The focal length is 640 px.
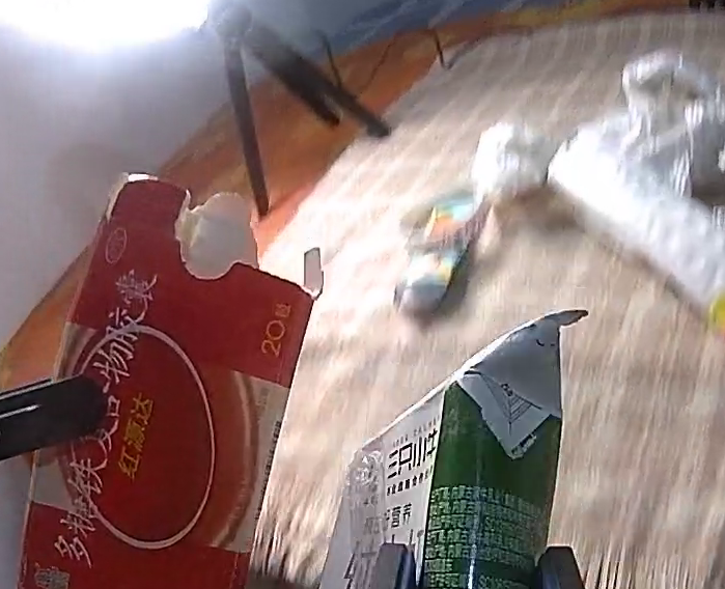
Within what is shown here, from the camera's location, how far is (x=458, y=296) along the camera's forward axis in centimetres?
34.2

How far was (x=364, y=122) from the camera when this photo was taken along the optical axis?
0.556 meters

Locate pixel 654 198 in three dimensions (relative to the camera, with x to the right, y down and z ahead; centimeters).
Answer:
(13.8, -5.0, 28.1)

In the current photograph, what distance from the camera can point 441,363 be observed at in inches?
12.25

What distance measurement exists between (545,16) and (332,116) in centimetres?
26.8

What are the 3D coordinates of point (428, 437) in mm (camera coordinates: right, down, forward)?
(13, 29, 128)

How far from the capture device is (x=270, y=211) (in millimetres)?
577

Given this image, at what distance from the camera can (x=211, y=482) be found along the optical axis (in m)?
0.204

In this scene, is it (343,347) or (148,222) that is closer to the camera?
(148,222)

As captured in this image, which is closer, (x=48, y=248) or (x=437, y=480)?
(x=437, y=480)

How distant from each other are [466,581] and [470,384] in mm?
39

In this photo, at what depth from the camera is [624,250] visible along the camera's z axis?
1.008 ft

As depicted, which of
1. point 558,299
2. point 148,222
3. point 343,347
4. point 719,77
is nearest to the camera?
point 148,222

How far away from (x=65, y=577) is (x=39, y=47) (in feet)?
2.828

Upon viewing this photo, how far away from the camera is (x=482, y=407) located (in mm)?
122

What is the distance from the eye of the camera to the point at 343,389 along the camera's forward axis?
33.6cm

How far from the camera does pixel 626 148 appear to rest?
0.327 m

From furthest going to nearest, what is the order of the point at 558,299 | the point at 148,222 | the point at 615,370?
1. the point at 558,299
2. the point at 615,370
3. the point at 148,222

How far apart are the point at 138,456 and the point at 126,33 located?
0.897 metres

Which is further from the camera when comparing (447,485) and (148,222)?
(148,222)

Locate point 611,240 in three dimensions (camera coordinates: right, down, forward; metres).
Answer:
(0.128, -0.031, 0.315)

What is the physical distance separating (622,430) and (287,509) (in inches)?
6.33

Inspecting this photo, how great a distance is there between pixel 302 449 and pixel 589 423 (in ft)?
0.481
